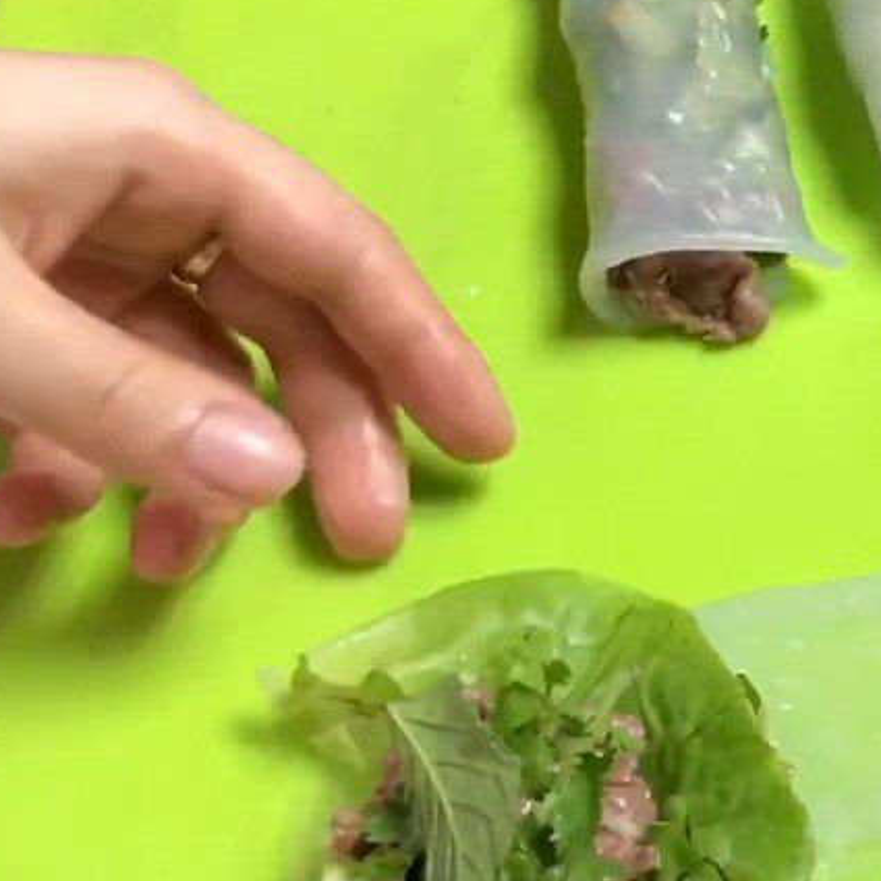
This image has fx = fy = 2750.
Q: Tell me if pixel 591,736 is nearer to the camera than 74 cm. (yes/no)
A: yes
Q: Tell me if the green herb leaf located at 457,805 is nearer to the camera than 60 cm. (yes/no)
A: yes
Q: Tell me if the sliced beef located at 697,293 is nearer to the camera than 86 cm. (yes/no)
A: yes
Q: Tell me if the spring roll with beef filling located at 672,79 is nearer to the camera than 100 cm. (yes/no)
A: yes
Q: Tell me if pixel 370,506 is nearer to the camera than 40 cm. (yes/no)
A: no
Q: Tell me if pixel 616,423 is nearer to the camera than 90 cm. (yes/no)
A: yes
